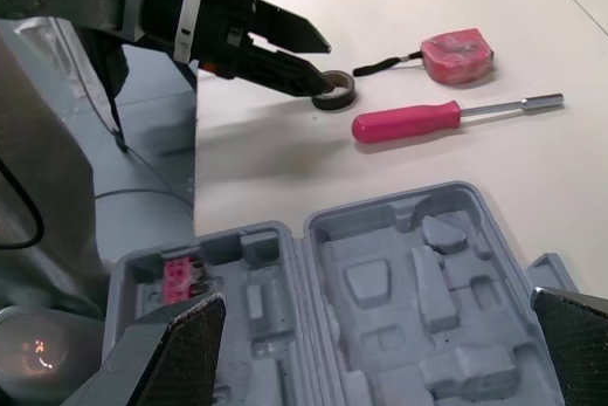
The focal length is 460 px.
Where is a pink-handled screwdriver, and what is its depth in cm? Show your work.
Position in the image: (422, 119)
Endpoints: (352, 130), (562, 99)
Size in pixels = sqrt((562 - 352)^2 + (130 - 99)^2) = 212 px
Actual size ≈ 17.5 cm
Depth = focal length * actual size / size in pixels = 460 * 17.5 / 212 = 38.0 cm
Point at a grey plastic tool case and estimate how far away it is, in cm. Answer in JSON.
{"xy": [388, 386], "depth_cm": 24.7}
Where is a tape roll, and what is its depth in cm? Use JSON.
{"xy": [342, 96], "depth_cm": 39.4}
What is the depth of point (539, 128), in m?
0.36
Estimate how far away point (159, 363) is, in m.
0.07
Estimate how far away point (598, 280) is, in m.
0.28
